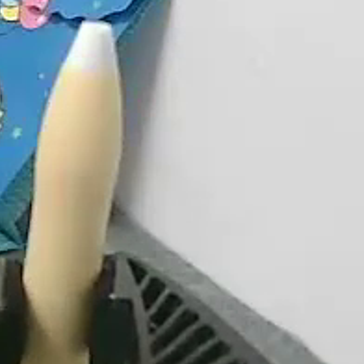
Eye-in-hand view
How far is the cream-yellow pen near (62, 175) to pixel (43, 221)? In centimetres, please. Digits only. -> 0.9
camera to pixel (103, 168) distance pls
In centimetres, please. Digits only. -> 11.6
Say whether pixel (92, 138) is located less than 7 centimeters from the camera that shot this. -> nope
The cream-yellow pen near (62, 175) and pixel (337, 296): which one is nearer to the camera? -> cream-yellow pen near (62, 175)
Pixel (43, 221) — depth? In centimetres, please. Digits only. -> 12.0
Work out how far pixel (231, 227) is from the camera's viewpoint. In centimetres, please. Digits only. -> 61.7
